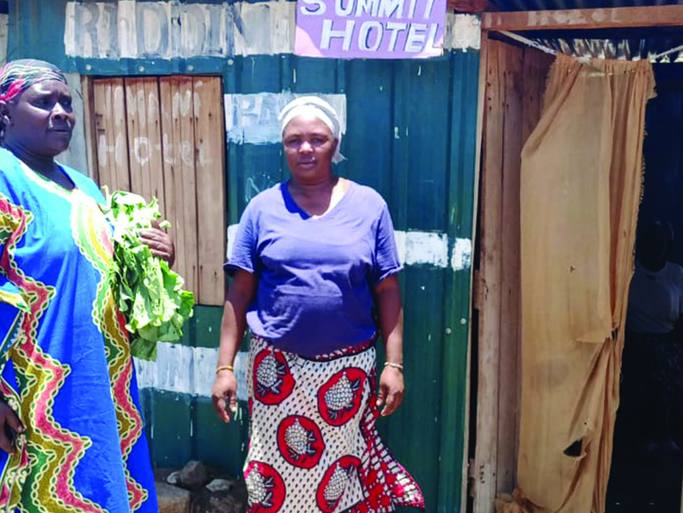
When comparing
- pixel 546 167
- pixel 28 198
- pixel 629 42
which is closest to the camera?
pixel 28 198

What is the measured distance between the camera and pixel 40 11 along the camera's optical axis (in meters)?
4.12

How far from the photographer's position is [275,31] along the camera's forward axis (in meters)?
3.80

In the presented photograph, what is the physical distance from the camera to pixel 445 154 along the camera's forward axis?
11.8ft

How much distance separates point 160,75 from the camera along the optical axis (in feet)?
13.2

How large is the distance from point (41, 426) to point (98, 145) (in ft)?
6.98

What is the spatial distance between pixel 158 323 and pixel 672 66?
4.65 metres

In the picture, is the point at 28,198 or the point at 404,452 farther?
the point at 404,452

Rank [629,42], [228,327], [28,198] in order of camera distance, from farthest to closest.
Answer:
[629,42] > [228,327] > [28,198]

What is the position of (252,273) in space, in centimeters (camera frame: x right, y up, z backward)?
(-34, -6, -302)

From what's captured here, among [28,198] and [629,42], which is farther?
[629,42]

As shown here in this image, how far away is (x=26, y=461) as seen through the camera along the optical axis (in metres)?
2.40

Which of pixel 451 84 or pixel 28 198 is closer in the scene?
pixel 28 198

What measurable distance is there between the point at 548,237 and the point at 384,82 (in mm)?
1049

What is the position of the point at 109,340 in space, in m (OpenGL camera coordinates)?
(-0.75, -0.27, -2.61)

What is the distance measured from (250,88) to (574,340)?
1966mm

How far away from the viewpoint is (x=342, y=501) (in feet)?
10.4

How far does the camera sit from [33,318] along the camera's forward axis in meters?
2.37

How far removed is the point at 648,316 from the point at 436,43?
8.15 ft

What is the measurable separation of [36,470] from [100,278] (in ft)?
1.98

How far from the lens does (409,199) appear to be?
368 centimetres

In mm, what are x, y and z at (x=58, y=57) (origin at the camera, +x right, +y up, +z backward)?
(-1452, 1019, -4127)

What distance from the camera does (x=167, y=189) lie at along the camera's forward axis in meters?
4.11
